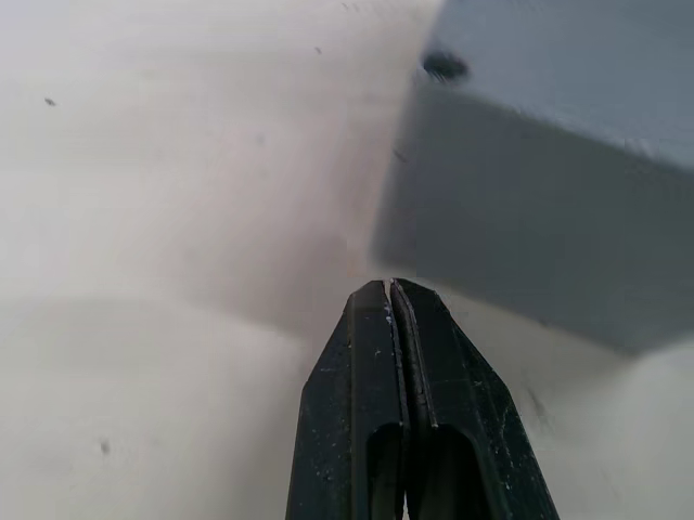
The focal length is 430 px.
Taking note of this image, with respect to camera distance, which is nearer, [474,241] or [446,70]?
[446,70]

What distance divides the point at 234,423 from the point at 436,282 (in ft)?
0.178

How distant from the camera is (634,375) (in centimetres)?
9.8

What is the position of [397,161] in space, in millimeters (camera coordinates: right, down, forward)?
(9, -18, 78)

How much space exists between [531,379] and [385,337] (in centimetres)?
4.5

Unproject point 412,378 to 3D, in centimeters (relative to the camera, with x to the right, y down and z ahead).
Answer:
(1.0, 1.8, 6.5)

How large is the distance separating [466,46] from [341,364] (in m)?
0.055

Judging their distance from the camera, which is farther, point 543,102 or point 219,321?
point 219,321

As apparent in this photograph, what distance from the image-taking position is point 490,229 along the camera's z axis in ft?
0.277

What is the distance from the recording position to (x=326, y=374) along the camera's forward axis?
0.216 feet

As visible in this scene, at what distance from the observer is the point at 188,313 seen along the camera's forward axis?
9.6 centimetres

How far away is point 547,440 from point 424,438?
44 mm

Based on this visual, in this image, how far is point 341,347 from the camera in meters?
0.070

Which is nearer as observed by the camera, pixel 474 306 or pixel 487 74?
pixel 487 74

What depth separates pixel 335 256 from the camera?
0.105m

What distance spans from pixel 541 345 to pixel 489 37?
6.7cm

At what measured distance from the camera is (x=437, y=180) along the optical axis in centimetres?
7.8

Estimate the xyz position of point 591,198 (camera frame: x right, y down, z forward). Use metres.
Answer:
(0.040, -0.010, 0.069)

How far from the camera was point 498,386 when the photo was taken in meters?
0.063

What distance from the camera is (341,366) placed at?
6.7cm
